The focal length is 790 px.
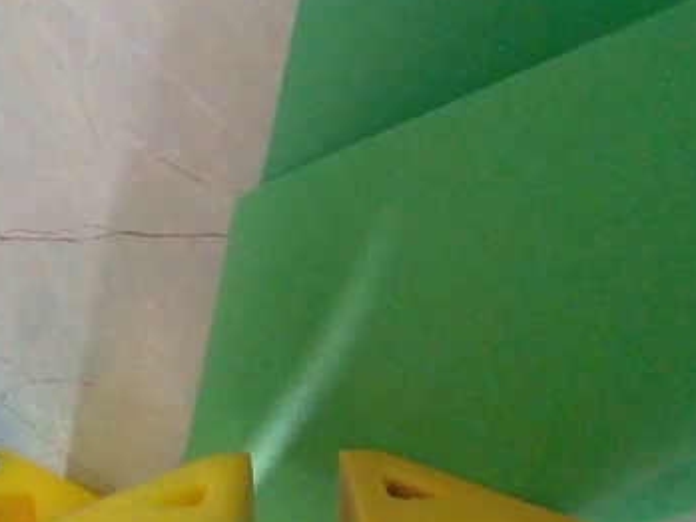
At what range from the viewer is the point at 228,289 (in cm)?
10.4

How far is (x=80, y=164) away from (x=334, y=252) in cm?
4.6

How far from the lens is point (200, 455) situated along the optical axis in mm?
123

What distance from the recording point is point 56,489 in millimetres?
140

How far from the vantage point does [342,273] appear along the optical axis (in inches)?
3.35

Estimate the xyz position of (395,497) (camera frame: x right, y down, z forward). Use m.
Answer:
(0.005, 0.024, 0.083)

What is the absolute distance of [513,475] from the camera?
83 millimetres

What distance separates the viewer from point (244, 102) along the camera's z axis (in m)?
0.09

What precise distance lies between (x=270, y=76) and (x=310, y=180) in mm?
13

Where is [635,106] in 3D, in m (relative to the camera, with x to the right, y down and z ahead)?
(0.023, -0.013, 0.065)

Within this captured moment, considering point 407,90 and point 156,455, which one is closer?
point 407,90

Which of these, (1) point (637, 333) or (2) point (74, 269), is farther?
(2) point (74, 269)

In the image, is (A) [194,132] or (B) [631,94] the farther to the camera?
(A) [194,132]

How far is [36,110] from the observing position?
0.357 feet

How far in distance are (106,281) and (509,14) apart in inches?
2.95

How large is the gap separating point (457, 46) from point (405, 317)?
0.03m

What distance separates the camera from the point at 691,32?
62 millimetres
